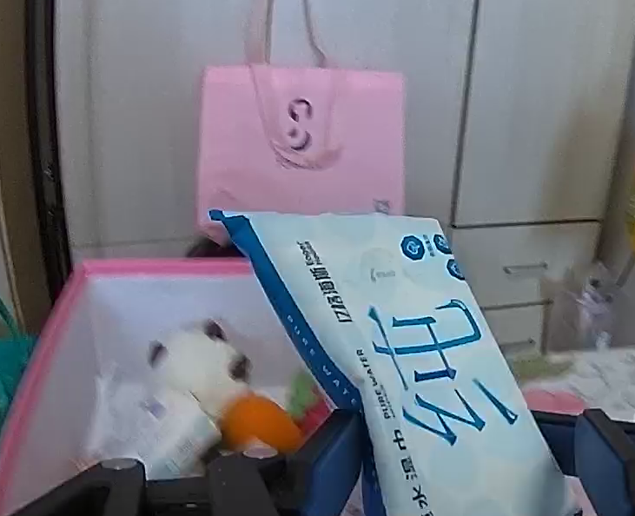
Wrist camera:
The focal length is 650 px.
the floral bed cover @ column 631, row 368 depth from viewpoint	52.8 cm
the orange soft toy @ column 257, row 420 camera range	37.6 cm
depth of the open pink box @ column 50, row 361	35.2 cm
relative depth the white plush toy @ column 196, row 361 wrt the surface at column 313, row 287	24.3 cm
